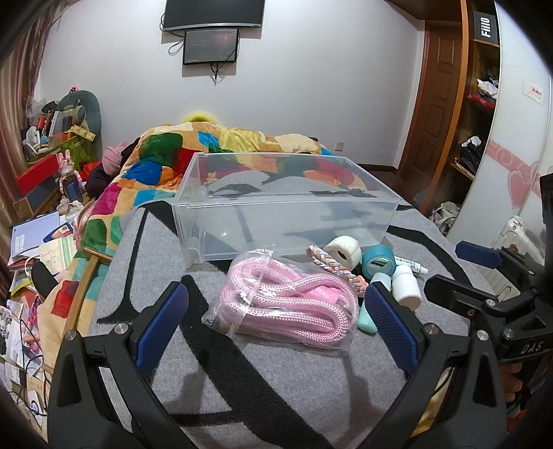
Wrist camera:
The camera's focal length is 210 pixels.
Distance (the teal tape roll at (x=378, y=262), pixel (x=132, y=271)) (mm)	261
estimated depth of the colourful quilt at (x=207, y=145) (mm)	720
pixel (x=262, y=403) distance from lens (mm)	106
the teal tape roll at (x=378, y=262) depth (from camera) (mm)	200
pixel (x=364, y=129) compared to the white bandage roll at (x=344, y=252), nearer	white bandage roll at (x=344, y=252)
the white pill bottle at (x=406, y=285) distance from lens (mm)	172
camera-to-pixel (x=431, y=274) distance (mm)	219
